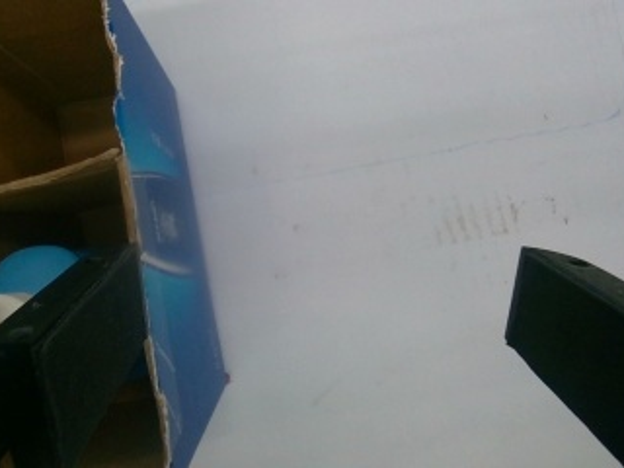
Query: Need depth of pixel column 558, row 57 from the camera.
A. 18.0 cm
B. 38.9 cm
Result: B
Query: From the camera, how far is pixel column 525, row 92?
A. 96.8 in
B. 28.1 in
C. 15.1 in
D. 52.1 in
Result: C
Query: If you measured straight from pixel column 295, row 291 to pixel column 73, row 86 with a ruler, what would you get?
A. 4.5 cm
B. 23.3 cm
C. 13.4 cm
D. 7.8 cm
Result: B
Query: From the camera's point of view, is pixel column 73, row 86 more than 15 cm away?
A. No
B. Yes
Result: B
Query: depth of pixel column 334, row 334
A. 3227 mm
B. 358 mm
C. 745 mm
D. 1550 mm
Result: B
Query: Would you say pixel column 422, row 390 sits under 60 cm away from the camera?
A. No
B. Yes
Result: B
